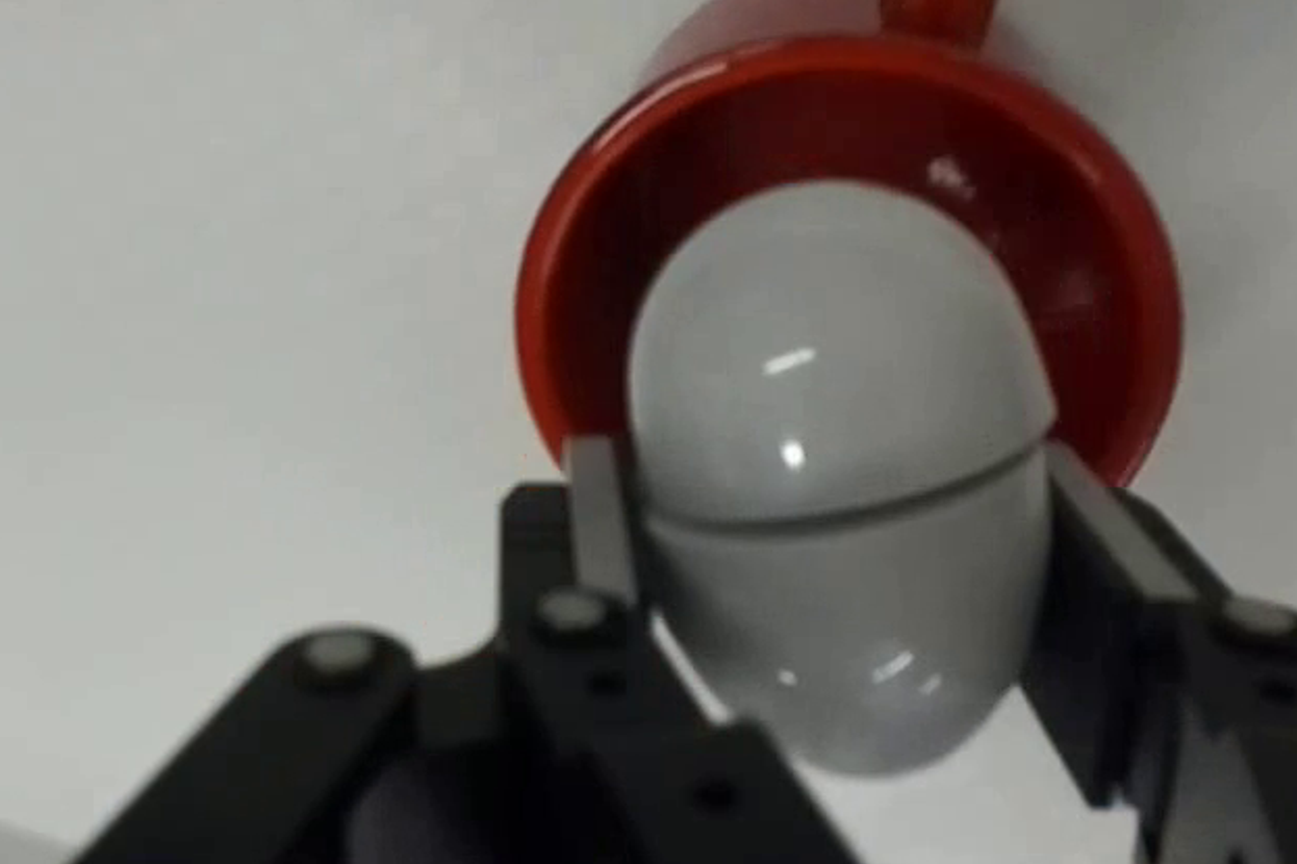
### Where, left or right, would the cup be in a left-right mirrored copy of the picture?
Left

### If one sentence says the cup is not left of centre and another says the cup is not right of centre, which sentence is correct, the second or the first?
The first

